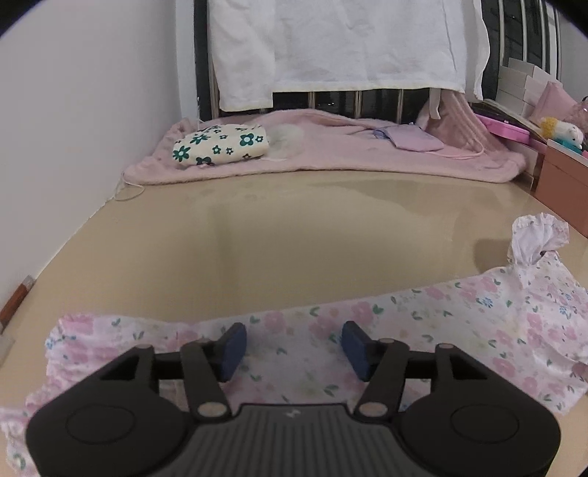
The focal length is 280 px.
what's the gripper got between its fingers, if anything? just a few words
nothing, it's open and empty
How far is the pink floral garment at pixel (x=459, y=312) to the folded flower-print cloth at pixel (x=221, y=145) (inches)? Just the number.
16.2
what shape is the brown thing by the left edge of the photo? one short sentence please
it's long and thin, like a stick or handle.
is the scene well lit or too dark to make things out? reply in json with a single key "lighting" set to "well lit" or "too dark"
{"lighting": "well lit"}
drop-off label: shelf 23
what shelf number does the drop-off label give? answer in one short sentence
the label says shelf 23.
